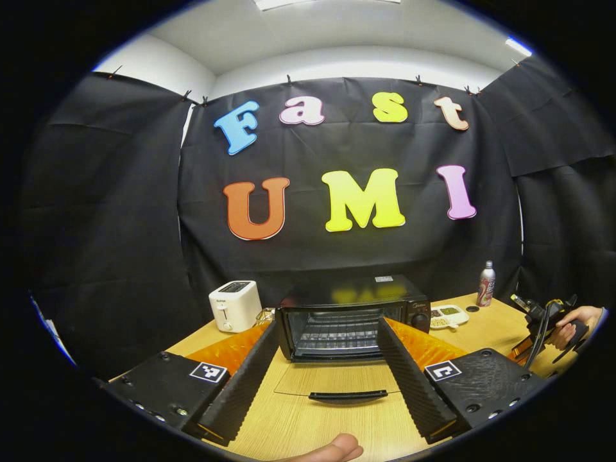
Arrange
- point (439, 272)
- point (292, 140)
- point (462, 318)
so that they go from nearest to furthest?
point (462, 318) → point (439, 272) → point (292, 140)

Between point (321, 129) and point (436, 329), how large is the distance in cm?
98.5

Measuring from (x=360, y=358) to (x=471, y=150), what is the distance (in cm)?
107.5

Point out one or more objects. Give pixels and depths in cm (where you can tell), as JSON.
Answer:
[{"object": "can", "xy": [486, 283], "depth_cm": 45.7}, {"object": "divided snack tray", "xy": [448, 314], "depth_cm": 48.1}, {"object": "white toaster", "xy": [235, 305], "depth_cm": 55.2}, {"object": "door handle", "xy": [348, 396]}]

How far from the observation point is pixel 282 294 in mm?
820

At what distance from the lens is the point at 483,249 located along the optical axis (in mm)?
677

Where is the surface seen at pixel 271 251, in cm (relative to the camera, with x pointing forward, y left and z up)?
(83.8, 15.4, -9.7)

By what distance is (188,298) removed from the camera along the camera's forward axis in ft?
2.771

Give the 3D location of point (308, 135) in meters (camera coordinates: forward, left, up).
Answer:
(0.834, 0.006, 0.490)

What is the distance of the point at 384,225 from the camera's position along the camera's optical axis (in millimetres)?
771

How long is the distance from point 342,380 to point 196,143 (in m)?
1.222

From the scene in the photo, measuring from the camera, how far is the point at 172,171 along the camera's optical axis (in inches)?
32.74

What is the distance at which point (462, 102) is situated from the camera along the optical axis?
2.271 ft

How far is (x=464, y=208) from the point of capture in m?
0.703

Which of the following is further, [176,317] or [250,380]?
[176,317]

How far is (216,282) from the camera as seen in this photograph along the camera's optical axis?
2.875 ft

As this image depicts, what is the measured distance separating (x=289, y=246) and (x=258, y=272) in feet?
0.611

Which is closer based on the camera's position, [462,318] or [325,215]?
[462,318]
